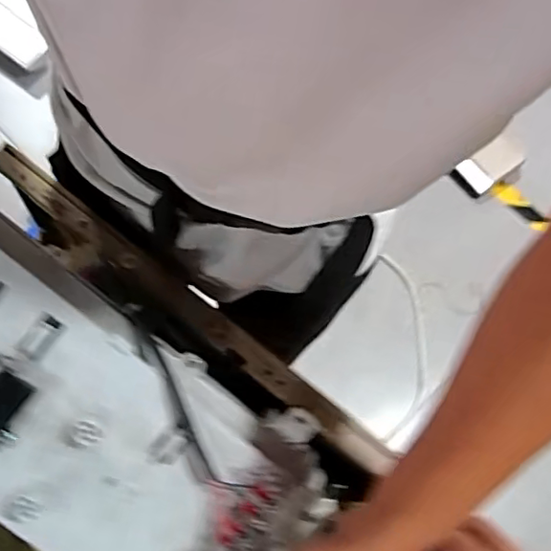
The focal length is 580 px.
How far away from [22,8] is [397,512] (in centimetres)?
155.9

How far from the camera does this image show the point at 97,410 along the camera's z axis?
0.368 metres

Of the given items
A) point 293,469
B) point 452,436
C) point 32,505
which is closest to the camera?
point 452,436

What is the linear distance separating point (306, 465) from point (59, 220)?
270 millimetres

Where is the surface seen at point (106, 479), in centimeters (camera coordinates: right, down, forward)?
(-11.5, 13.9, 37.0)

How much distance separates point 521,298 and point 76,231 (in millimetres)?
318

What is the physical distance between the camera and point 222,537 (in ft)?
1.248

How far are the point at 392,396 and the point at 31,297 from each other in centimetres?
104.0

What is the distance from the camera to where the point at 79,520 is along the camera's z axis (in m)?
0.363

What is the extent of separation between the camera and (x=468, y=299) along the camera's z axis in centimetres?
143.3

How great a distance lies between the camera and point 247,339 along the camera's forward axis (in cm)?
44.4

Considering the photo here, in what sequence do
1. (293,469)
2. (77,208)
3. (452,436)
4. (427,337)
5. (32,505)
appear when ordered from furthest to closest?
(427,337), (77,208), (293,469), (32,505), (452,436)

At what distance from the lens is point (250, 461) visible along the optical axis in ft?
1.288

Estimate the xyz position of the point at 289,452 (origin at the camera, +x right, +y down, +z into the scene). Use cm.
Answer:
(0.9, 12.8, 40.9)

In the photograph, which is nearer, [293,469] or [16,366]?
[16,366]

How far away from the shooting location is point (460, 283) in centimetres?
145.8

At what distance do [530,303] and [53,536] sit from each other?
1.048ft

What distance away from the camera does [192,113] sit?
0.976 ft

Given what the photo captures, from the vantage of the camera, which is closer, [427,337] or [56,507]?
[56,507]

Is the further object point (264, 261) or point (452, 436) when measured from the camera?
point (264, 261)

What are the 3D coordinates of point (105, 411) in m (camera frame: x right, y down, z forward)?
(-0.114, 0.091, 0.369)

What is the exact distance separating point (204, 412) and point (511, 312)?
0.200m

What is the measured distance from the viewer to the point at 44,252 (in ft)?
1.254
